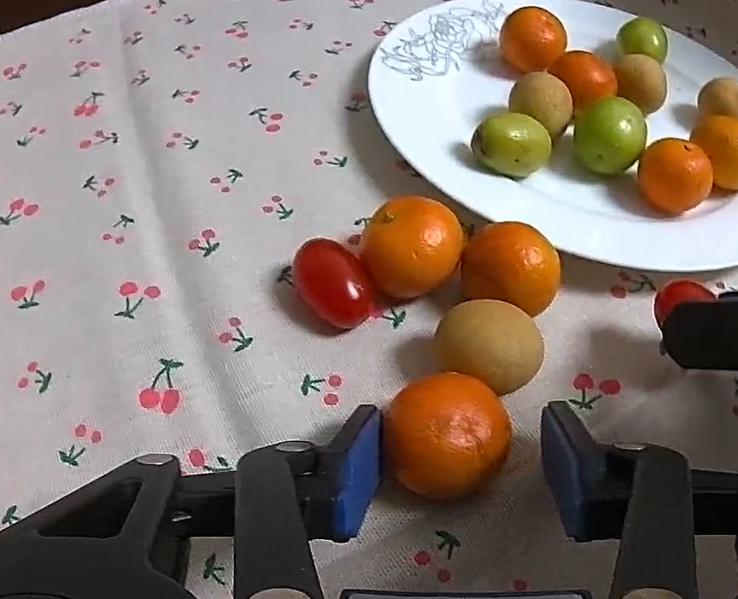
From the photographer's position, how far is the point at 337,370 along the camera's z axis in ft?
0.620

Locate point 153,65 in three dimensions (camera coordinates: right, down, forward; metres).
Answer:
(-0.108, -0.111, 0.284)

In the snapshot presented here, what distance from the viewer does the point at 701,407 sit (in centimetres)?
17.6

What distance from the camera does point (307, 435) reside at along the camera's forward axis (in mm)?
176

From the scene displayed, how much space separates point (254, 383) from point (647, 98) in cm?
20.7

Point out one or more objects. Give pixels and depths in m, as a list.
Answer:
- tabletop (40, 189): 0.234 m
- cherry tomato (335, 284): 0.190 m
- tan round fruit (489, 344): 0.171 m

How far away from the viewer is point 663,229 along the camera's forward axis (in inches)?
8.48

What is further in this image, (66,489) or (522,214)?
(522,214)

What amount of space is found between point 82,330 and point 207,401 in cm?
5.2

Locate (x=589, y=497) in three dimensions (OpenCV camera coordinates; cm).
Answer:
(3.7, 3.4, 10.1)

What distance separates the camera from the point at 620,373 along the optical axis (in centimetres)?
18.7

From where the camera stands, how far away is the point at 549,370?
0.189 metres

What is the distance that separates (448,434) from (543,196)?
114 millimetres

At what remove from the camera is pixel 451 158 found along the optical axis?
0.230 metres

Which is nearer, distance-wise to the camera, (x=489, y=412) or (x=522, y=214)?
(x=489, y=412)

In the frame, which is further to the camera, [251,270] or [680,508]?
[251,270]

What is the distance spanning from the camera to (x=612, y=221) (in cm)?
21.9

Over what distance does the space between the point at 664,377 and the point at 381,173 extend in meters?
0.129
